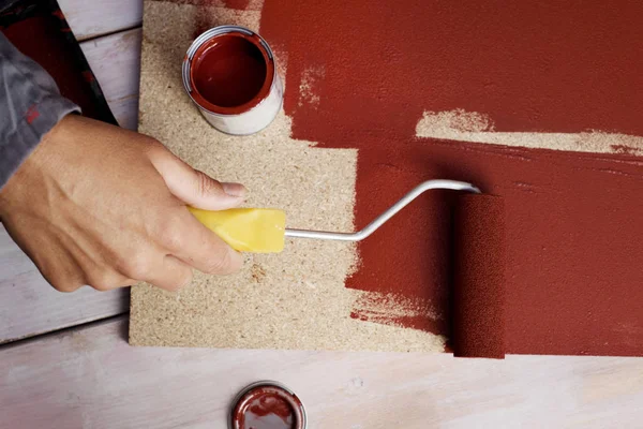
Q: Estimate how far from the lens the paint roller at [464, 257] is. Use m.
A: About 0.560 meters.
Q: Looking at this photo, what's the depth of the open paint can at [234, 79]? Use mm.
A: 562 millimeters, roughly.
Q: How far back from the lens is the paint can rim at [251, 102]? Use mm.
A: Depth: 544 millimeters.
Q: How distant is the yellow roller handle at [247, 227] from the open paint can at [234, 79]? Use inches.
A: Roughly 4.5 inches in a straight line.
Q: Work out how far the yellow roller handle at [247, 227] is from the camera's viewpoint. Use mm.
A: Its depth is about 513 millimeters.
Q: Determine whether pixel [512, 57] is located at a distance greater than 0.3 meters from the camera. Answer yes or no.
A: Yes.
